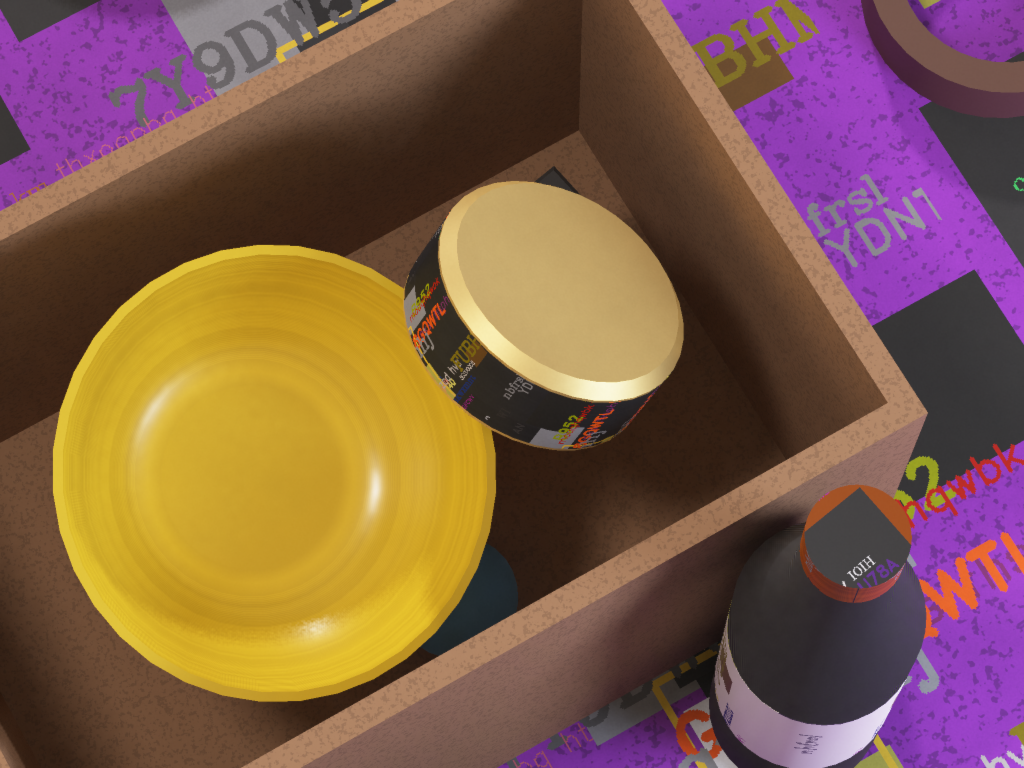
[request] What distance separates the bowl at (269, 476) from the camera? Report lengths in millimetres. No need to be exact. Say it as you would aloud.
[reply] Nine hundred ninety-four millimetres
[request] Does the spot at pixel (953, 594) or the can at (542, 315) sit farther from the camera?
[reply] The spot at pixel (953, 594)
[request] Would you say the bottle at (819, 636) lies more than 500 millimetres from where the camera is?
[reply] Yes
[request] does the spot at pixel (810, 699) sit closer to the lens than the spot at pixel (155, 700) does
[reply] Yes
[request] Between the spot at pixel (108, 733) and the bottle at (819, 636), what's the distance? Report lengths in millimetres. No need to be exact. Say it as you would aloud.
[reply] Two hundred ninety millimetres
